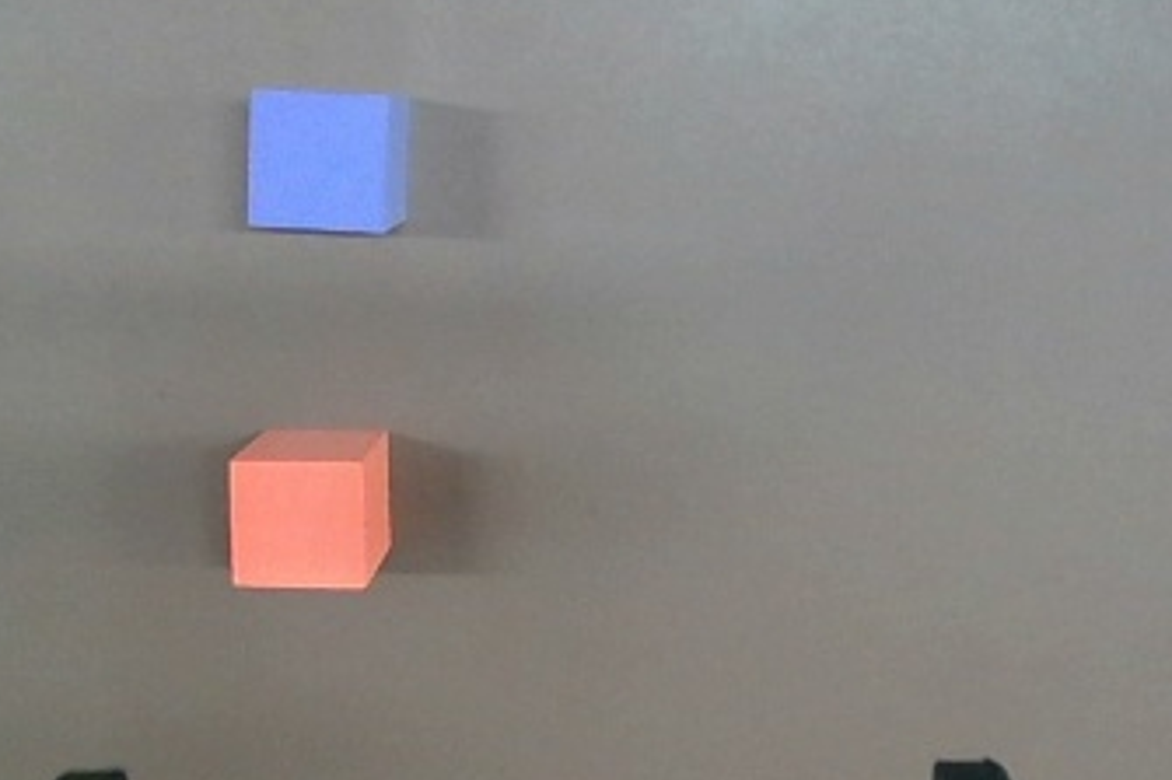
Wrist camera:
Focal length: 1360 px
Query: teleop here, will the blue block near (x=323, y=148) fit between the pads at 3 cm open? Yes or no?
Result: No.
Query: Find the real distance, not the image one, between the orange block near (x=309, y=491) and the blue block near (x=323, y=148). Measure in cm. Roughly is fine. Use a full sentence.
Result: Measured in 3D, the distance from the orange block near (x=309, y=491) to the blue block near (x=323, y=148) is 16 cm.
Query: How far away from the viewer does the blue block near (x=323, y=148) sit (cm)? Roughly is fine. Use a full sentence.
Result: Measured from the camera, the blue block near (x=323, y=148) is 60 cm away.
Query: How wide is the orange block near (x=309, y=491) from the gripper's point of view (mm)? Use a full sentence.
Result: To grasp the orange block near (x=309, y=491), the gripper must open about 70 mm.
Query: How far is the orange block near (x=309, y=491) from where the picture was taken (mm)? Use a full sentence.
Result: The distance from the camera to the orange block near (x=309, y=491) is 620 mm.
